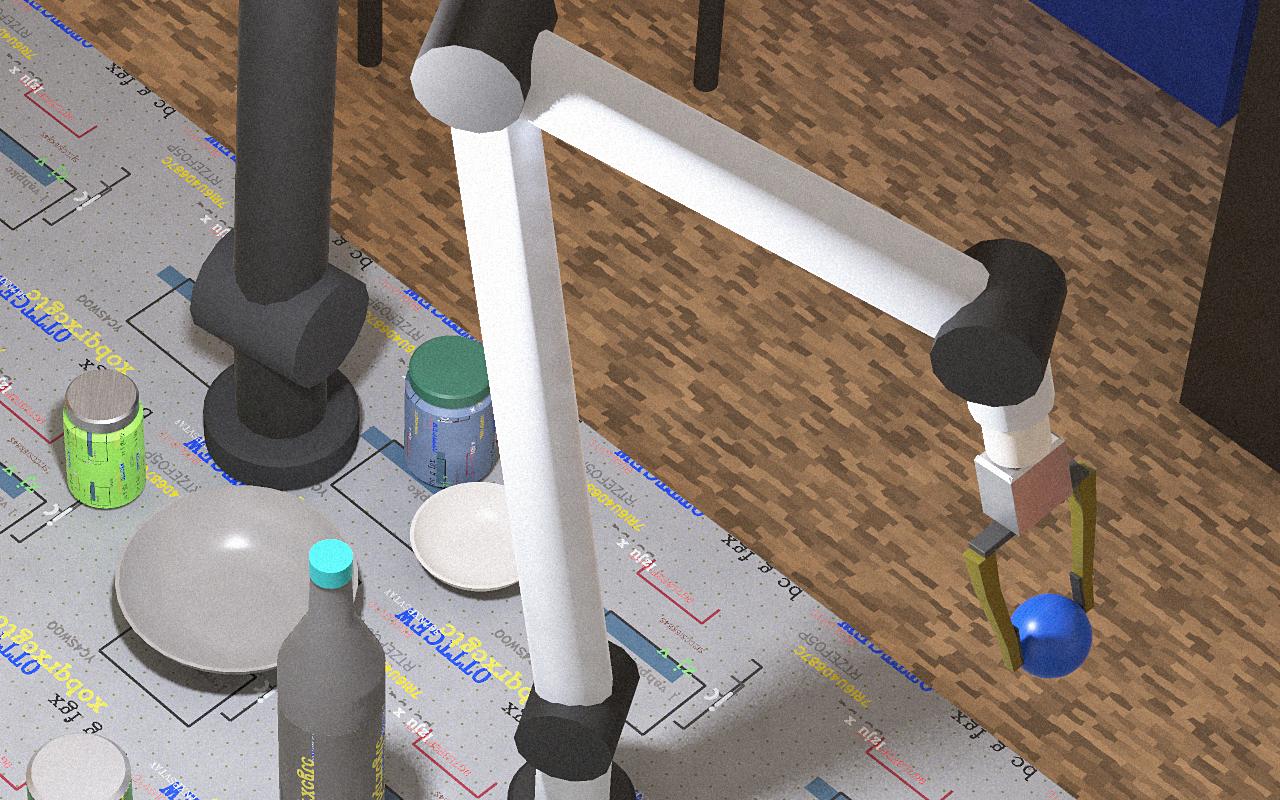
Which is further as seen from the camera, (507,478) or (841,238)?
(507,478)

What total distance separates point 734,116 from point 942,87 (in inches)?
9.59

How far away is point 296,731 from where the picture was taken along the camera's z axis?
3229mm

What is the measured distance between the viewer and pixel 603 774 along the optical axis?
328.9cm

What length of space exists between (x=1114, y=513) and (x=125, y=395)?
5.191 ft

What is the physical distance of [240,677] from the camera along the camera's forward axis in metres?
3.440

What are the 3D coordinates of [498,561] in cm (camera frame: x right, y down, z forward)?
(-10.8, 12.4, 352.2)

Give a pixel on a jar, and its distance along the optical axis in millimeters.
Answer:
(449, 412), 3505 millimeters

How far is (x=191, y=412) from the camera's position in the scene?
3.614 m

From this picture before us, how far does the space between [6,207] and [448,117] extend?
3.381 feet

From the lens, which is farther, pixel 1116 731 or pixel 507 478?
pixel 1116 731

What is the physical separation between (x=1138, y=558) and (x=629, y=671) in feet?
5.187

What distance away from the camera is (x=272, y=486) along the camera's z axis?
11.669ft

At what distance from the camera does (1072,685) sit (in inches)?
182.51

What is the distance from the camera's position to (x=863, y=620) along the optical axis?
4.679m

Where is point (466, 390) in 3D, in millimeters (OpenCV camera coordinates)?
(-132, -7, 3498)

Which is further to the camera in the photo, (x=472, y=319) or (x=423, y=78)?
(x=472, y=319)

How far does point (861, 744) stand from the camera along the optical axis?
3.426m
